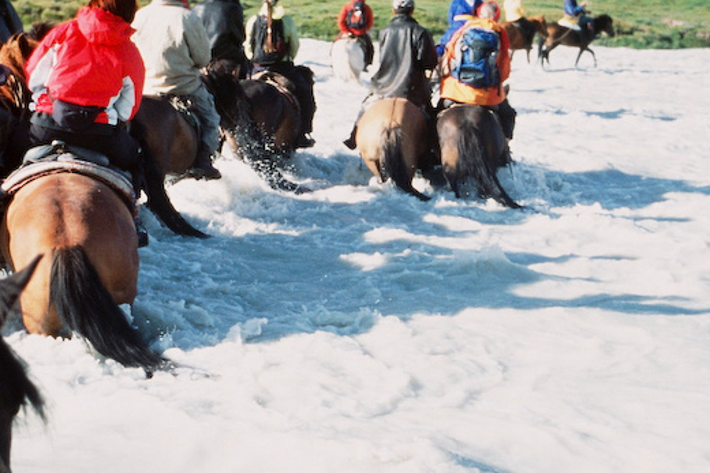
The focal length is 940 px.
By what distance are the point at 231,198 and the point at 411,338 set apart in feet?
11.3

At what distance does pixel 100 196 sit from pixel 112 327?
81 cm

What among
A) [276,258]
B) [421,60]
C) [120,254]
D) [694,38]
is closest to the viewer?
[120,254]

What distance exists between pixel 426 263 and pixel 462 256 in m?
0.27

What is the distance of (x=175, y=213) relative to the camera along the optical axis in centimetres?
732

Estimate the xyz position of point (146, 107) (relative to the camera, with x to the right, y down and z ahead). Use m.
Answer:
(-1.67, -1.04, 7.45)

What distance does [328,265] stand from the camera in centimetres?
705

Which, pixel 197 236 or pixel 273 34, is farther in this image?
pixel 273 34

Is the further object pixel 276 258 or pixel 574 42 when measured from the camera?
pixel 574 42

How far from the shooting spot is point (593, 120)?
1357 centimetres

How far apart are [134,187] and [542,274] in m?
3.04

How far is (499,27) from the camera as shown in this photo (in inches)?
362

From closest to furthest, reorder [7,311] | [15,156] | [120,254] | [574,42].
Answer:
[7,311] → [120,254] → [15,156] → [574,42]

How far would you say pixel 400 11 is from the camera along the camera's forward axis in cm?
935

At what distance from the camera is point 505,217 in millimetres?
8632

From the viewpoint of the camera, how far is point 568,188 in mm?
9931

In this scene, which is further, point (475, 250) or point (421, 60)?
point (421, 60)

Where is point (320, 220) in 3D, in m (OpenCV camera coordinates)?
(-0.31, -0.15, 8.29)

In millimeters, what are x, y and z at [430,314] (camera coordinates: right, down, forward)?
(470, 481, 5959)

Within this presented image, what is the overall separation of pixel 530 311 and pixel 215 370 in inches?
89.0

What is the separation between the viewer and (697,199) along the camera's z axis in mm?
9588

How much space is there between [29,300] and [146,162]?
2.48m

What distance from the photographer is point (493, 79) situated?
9.22 metres
